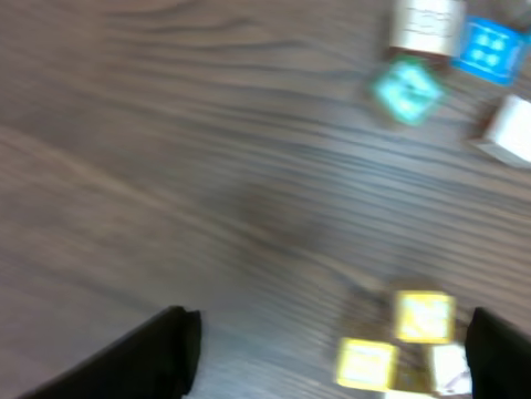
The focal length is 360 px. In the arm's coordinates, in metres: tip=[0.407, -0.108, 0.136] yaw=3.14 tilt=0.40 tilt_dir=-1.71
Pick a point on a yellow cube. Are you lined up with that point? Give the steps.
Yellow cube: at (368, 356)
Spot straight below the gripper: (305, 238)
Error right in the image ≈ 0.037 m
Error up in the image ≈ -0.066 m
Image right, in the arm's axes = (cos(yaw), sin(yaw)) = (cos(3.14), sin(3.14)) = (-1.000, 0.002)
Image up, in the arm's axes = (-sin(yaw), cos(yaw)) = (-0.002, -1.000)
Move = error right · image right + error up · image up = 0.037 · (-1.000, 0.002) + (-0.066) · (-0.002, -1.000) = (-0.037, 0.066) m
Target = tip + move = (0.407, -0.108) + (-0.037, 0.066) = (0.370, -0.042) m
Distance to move = √((-0.037)² + 0.066²) = 0.076 m
Lined up (within 0.02 m)? 0.076 ≥ 0.02, so no
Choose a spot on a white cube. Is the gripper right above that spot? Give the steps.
White cube: at (526, 132)
Spot straight below the gripper: (305, 238)
Error right in the image ≈ 0.126 m
Error up in the image ≈ 0.067 m
Image right, in the arm's axes = (cos(yaw), sin(yaw)) = (cos(3.14), sin(3.14)) = (-1.000, 0.002)
Image up, in the arm's axes = (-sin(yaw), cos(yaw)) = (-0.002, -1.000)
Move = error right · image right + error up · image up = 0.126 · (-1.000, 0.002) + 0.067 · (-0.002, -1.000) = (-0.126, -0.067) m
Target = tip + move = (0.407, -0.108) + (-0.126, -0.067) = (0.281, -0.175) m
Distance to move = √((-0.126)² + (-0.067)²) = 0.143 m
Lined up (within 0.02 m)? 0.143 ≥ 0.02, so no
